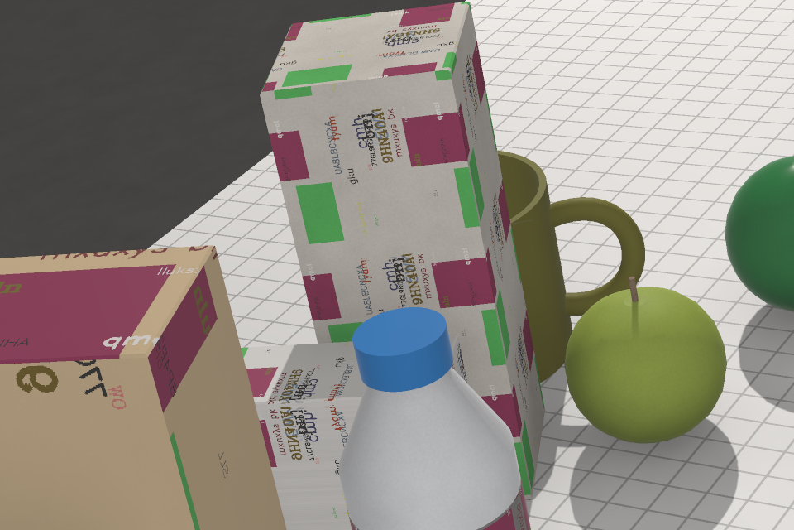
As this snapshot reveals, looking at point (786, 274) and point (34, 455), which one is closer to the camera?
point (34, 455)

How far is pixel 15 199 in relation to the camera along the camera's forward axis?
313.7 cm

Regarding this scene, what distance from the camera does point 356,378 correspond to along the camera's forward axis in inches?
32.57

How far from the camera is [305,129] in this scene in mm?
827

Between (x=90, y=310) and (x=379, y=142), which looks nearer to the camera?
(x=90, y=310)

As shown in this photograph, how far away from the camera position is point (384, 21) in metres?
0.86

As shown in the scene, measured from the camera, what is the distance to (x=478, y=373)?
0.87m

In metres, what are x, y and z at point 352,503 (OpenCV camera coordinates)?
(-0.014, 0.076, 0.729)

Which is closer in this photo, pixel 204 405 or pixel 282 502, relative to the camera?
pixel 204 405

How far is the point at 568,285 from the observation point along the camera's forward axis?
40.97 inches

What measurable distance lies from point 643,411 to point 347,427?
0.13m

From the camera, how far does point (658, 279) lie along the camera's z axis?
3.378 ft

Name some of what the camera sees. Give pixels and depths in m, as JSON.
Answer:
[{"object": "bottle", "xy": [425, 436], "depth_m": 0.712}]

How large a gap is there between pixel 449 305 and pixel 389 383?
0.15 meters

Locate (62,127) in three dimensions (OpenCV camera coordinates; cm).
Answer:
(-48.8, -20.1, 333.8)

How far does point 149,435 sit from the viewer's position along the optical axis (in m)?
0.62

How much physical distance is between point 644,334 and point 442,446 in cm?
18.8

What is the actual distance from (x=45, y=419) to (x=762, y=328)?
1.421ft
